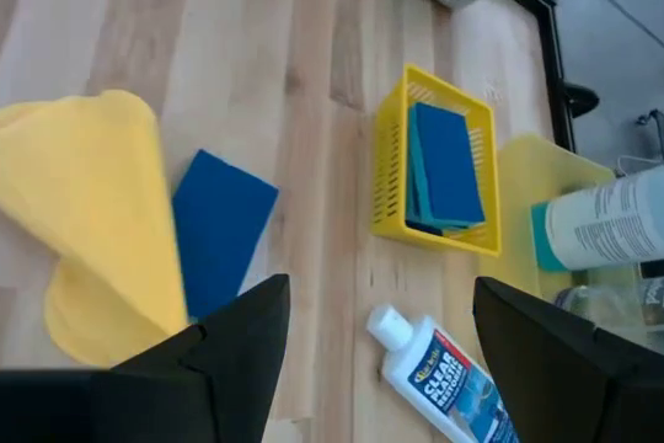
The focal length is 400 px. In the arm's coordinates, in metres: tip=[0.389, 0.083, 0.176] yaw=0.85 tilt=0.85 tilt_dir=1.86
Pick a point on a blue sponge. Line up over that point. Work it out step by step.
Blue sponge: pixel (224, 198)
Going straight down, the gripper lands at: (212, 330)
Gap right in the image ~ -0.005 m, after correcting for the viewing angle (in raw pixels, the point is right of the landing spot)
Gap up in the image ~ 0.086 m
Image right, in the arm's axes = (cos(yaw), sin(yaw)) = (cos(0.85), sin(0.85)) = (0.660, 0.751)
Image up, in the arm's axes = (-sin(yaw), cos(yaw)) = (-0.751, 0.660)
Move = gap right * image right + gap up * image up = -0.005 * (0.660, 0.751) + 0.086 * (-0.751, 0.660) = (-0.068, 0.053) m
Target = tip + move = (0.389, 0.083) + (-0.068, 0.053) = (0.321, 0.136) m
Length of the move = sqrt((-0.068)**2 + 0.053**2) = 0.086 m
Lined up to begin with (within 0.02 m)? 0.086 >= 0.02, so no
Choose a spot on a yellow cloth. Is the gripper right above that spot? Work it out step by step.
Yellow cloth: pixel (59, 159)
Going straight down, the gripper lands at: (212, 330)
Gap right in the image ~ -0.099 m
Gap up in the image ~ 0.086 m
Image right, in the arm's axes = (cos(yaw), sin(yaw)) = (cos(0.85), sin(0.85)) = (0.660, 0.751)
Image up, in the arm's axes = (-sin(yaw), cos(yaw)) = (-0.751, 0.660)
Move = gap right * image right + gap up * image up = -0.099 * (0.660, 0.751) + 0.086 * (-0.751, 0.660) = (-0.130, -0.018) m
Target = tip + move = (0.389, 0.083) + (-0.130, -0.018) = (0.259, 0.065) m
Length of the move = sqrt((-0.130)**2 + (-0.018)**2) = 0.131 m
Lined up (within 0.02 m)? 0.131 >= 0.02, so no
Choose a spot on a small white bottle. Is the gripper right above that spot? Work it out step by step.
Small white bottle: pixel (437, 377)
Going straight down, the gripper lands at: (212, 330)
Gap right in the image ~ 0.167 m
Gap up in the image ~ -0.031 m
Image right, in the arm's axes = (cos(yaw), sin(yaw)) = (cos(0.85), sin(0.85)) = (0.660, 0.751)
Image up, in the arm's axes = (-sin(yaw), cos(yaw)) = (-0.751, 0.660)
Move = gap right * image right + gap up * image up = 0.167 * (0.660, 0.751) + (-0.031) * (-0.751, 0.660) = (0.134, 0.105) m
Target = tip + move = (0.389, 0.083) + (0.134, 0.105) = (0.523, 0.188) m
Length of the move = sqrt(0.134**2 + 0.105**2) = 0.170 m
Lined up (within 0.02 m)? 0.170 >= 0.02, so no
